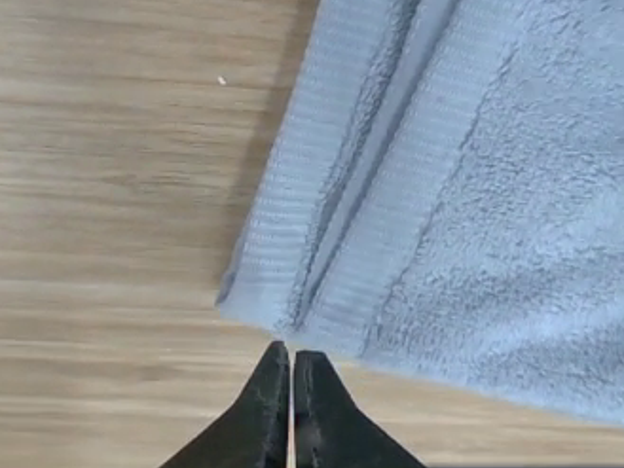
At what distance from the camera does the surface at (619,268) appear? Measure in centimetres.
Approx. 17.4cm

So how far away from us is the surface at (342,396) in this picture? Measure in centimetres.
Approx. 11.7cm

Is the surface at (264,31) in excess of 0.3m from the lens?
No

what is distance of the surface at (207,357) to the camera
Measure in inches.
Approx. 7.6in

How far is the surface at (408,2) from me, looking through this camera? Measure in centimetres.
Approx. 15.5cm

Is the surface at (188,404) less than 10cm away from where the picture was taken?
No

